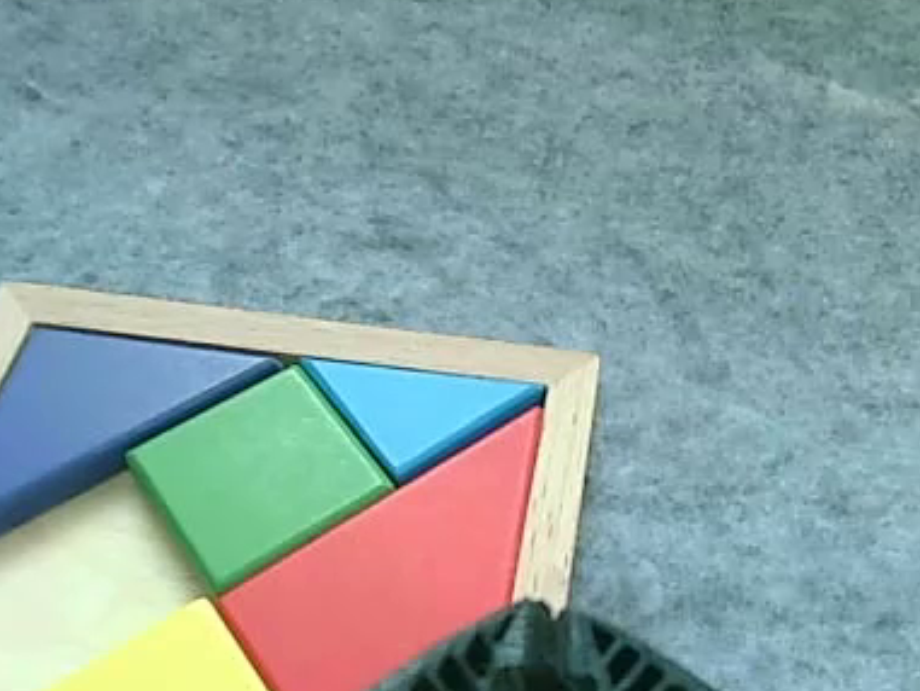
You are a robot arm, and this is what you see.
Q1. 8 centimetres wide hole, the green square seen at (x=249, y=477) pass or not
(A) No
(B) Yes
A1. (B) Yes

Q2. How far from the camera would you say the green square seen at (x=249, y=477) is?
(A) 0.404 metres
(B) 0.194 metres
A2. (B) 0.194 metres

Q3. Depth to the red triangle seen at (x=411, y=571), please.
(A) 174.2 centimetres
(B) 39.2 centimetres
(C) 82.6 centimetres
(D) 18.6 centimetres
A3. (D) 18.6 centimetres

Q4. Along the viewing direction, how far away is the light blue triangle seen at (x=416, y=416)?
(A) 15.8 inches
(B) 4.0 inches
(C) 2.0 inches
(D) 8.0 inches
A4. (D) 8.0 inches

